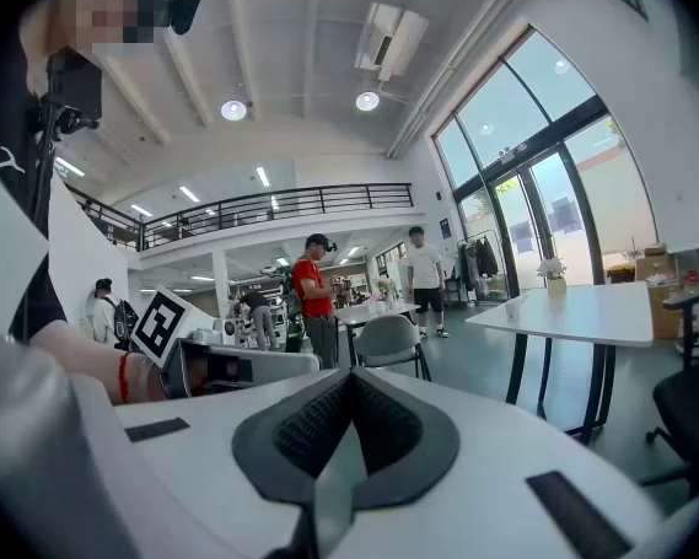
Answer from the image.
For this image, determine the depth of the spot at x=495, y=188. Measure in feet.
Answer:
10 ft.
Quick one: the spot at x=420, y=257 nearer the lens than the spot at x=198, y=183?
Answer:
Yes.
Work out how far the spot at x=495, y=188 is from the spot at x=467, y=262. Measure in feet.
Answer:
5 ft.
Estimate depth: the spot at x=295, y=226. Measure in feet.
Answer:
14 ft.
